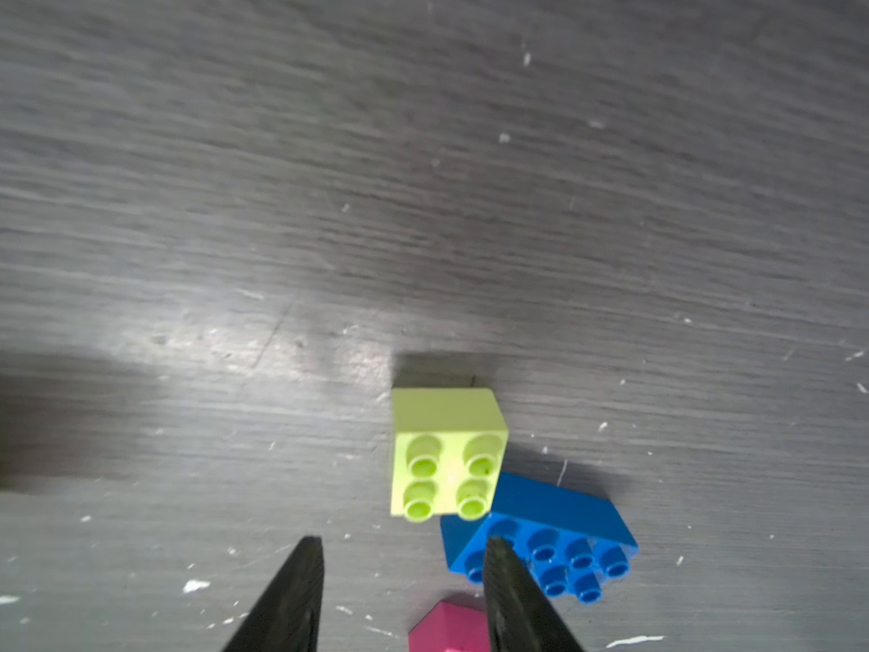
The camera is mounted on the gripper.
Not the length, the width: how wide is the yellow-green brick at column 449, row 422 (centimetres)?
Approx. 3.0 centimetres.
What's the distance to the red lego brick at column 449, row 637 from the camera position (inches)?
Approx. 6.6 inches.
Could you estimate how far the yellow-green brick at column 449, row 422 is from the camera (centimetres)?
Approx. 10.7 centimetres.
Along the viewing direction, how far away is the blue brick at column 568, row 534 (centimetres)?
Approx. 13.0 centimetres.
